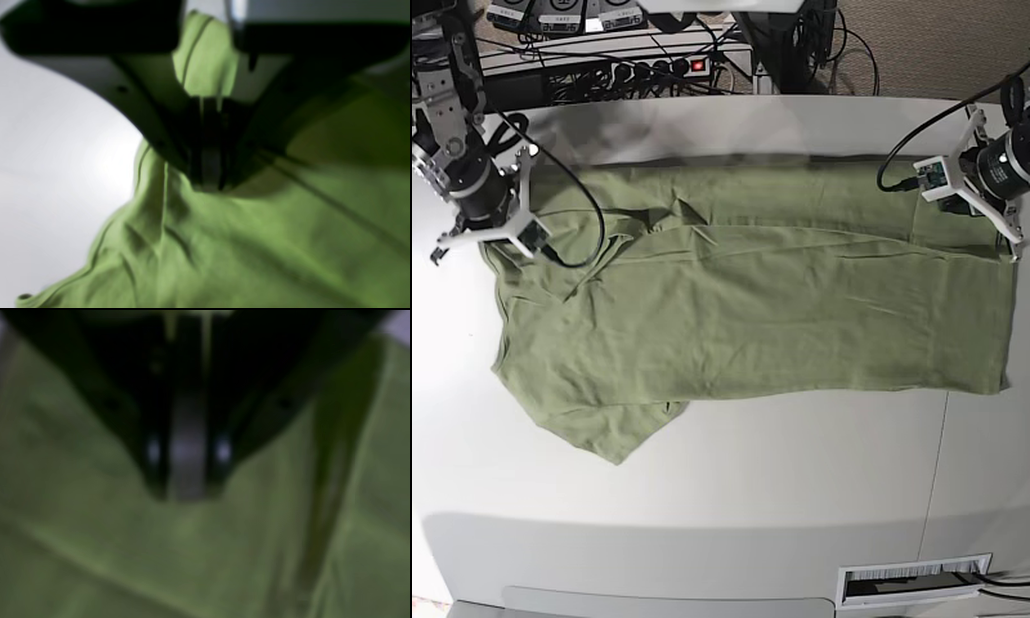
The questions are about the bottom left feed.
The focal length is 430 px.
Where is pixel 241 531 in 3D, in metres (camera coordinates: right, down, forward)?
(0.012, 0.022, 0.142)

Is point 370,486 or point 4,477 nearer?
point 4,477

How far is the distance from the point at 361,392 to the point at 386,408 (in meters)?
0.01

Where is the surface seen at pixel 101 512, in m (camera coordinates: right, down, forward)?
(-0.029, 0.014, 0.120)

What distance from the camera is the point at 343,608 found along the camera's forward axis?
0.15m

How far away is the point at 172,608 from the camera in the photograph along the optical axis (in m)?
0.12

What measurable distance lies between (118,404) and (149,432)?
0.036ft

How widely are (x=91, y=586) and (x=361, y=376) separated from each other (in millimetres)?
142

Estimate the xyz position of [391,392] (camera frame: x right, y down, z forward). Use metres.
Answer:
(0.085, -0.032, 0.196)

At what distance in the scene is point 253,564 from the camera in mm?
141

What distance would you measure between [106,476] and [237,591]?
0.175 ft

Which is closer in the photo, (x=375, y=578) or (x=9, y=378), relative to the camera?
(x=9, y=378)

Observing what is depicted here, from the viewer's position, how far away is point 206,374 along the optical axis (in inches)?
3.60

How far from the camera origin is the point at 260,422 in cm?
8.5

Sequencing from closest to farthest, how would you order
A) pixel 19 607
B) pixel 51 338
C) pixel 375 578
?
pixel 51 338 → pixel 19 607 → pixel 375 578

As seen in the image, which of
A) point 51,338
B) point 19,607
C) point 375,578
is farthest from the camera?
point 375,578

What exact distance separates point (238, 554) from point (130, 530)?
0.04m

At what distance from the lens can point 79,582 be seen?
0.372 feet

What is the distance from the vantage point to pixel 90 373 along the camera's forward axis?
7.3 centimetres

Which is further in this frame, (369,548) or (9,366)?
(369,548)

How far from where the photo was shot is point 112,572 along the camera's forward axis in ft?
0.39

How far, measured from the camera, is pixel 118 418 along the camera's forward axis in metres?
0.09

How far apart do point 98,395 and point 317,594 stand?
107mm
